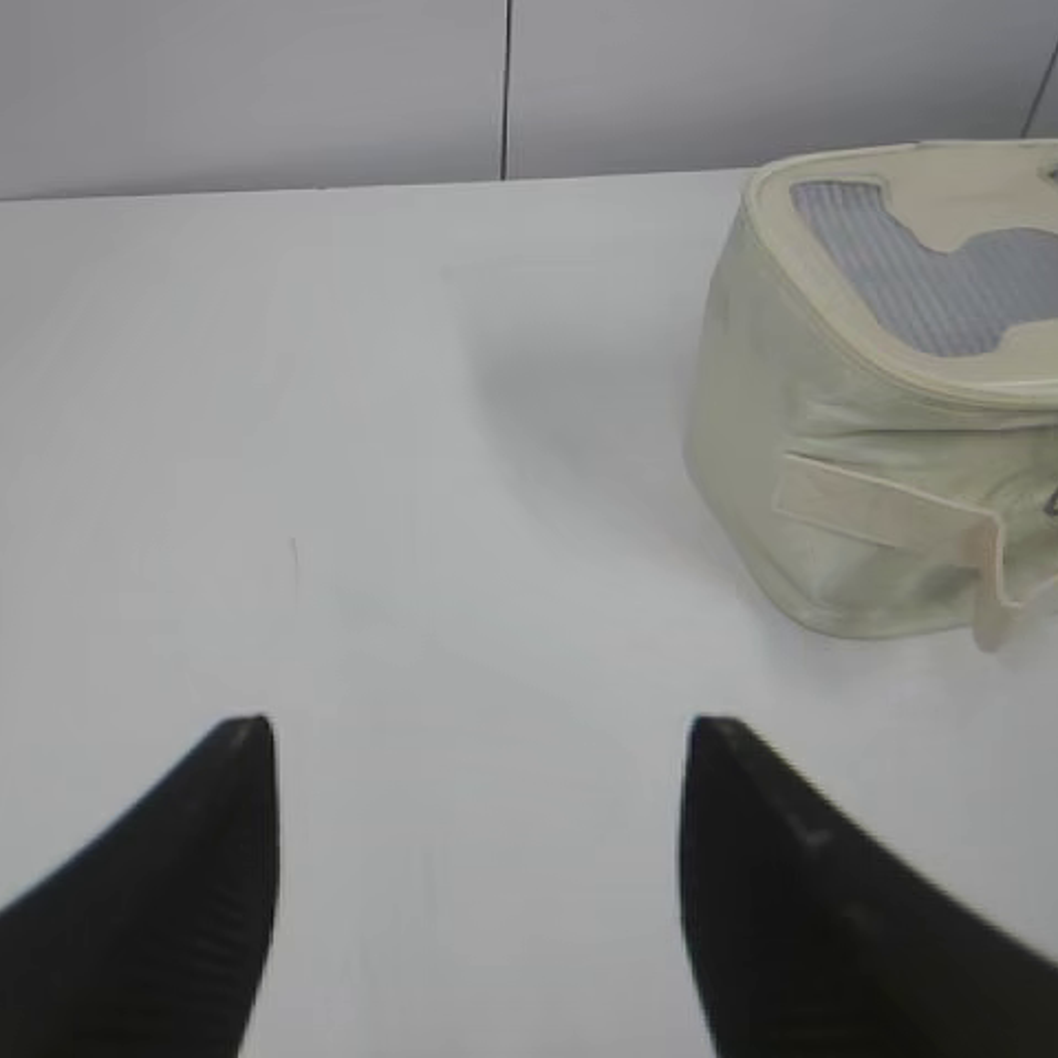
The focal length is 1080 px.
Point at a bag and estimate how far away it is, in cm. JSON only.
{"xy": [926, 413], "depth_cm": 35.0}
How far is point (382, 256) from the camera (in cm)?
65.8
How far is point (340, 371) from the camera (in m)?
0.578
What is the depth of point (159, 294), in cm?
63.2
